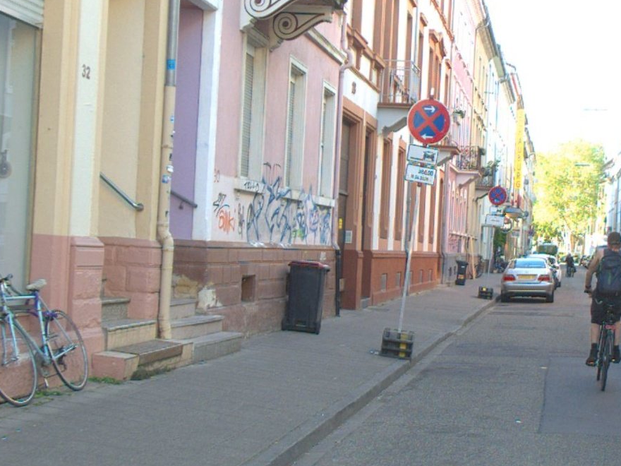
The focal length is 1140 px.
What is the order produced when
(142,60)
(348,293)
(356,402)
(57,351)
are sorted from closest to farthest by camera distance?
(57,351)
(356,402)
(142,60)
(348,293)

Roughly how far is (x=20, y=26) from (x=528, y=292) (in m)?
29.2

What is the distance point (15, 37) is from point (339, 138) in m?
11.9

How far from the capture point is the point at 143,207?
12.0m

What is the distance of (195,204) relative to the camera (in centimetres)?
1390

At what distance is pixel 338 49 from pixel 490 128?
48380mm

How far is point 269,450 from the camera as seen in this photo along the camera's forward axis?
26.2 ft

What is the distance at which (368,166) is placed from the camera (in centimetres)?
2597

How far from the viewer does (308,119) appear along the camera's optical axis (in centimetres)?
1906

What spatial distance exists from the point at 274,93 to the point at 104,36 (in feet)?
21.0

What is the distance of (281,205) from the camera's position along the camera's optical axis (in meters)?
17.5

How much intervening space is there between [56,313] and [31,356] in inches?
21.3

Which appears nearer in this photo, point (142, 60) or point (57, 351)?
point (57, 351)

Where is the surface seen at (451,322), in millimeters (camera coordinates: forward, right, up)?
(23010, 2874, -1732)

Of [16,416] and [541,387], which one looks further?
[541,387]

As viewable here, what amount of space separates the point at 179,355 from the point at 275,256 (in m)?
5.36

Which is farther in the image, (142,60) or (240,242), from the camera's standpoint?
(240,242)

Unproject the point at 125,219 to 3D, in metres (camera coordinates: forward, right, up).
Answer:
(12.06, -1.93, 0.13)

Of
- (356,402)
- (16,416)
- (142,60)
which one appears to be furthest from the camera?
(142,60)

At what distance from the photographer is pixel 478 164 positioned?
5683cm

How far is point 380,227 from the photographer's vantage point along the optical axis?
27.0m

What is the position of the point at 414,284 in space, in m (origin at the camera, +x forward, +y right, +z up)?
(33.40, 3.06, -1.44)

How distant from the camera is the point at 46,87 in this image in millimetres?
9842
